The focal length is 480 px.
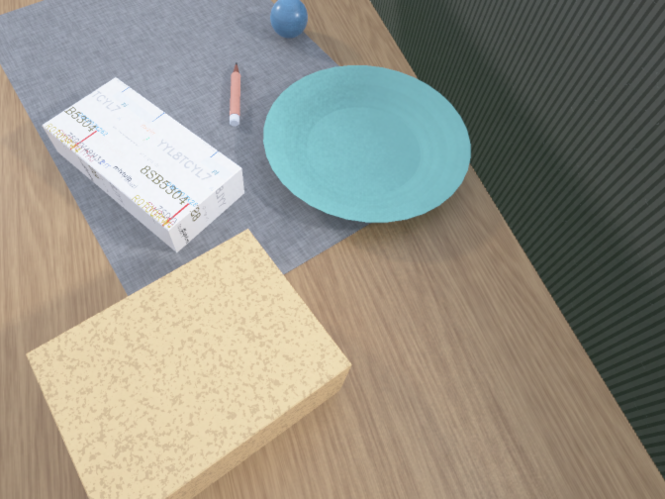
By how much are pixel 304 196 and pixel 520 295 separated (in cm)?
20.1

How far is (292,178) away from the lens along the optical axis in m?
0.433

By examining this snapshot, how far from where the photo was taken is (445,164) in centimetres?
46.1

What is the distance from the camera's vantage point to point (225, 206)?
0.425 meters

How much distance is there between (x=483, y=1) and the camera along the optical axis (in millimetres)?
871

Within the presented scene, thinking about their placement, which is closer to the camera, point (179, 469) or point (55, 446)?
point (179, 469)

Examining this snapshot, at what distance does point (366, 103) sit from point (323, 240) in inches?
6.75

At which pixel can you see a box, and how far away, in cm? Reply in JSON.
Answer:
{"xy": [187, 375], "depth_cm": 28.5}

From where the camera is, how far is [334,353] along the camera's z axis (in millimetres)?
302

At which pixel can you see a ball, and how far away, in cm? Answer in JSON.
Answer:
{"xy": [289, 18], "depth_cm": 52.1}

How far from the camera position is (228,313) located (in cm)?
30.8

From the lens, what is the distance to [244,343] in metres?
0.299

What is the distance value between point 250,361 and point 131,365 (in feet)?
0.243

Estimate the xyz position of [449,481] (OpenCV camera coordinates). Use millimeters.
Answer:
(81, 161, 339)

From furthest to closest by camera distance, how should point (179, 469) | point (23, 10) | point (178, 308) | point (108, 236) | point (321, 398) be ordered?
1. point (23, 10)
2. point (108, 236)
3. point (321, 398)
4. point (178, 308)
5. point (179, 469)

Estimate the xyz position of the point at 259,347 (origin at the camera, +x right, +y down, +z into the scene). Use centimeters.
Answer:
(-4.6, 6.2, 29.9)

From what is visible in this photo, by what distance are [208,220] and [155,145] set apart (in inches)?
3.23

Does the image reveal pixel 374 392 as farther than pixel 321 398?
Yes

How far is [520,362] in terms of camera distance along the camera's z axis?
38.7cm

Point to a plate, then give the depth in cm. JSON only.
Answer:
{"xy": [366, 144], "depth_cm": 47.9}
